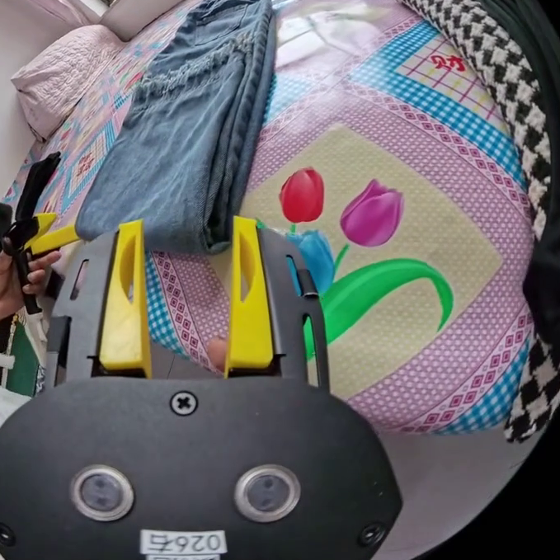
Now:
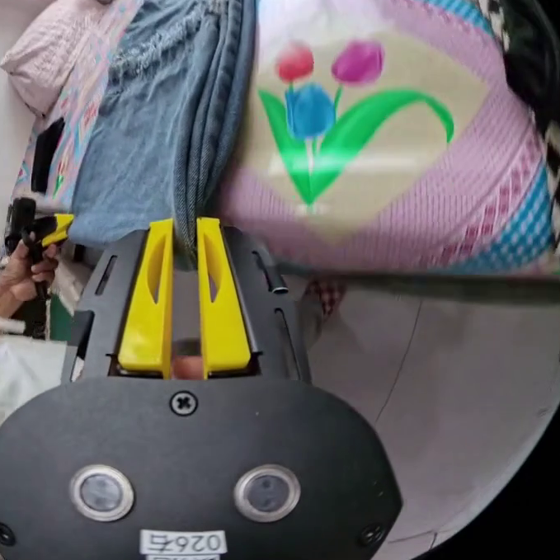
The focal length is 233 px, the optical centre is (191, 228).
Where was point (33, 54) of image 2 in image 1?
[45, 76]
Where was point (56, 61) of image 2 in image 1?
[65, 89]
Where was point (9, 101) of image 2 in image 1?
[12, 118]
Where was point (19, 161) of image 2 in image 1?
[10, 180]
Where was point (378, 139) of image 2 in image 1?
[368, 323]
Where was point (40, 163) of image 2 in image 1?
[28, 196]
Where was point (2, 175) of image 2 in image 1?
out of view
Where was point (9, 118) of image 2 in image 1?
[9, 134]
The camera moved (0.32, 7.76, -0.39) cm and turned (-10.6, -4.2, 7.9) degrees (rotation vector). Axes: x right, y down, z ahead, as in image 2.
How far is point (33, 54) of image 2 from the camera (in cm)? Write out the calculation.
In image 1: (45, 76)
Lens distortion: too large to triangulate
Estimated depth ≈ 117.5 cm
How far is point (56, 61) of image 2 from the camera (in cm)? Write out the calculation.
In image 1: (65, 89)
Lens distortion: too large to triangulate
Estimated depth ≈ 128.0 cm
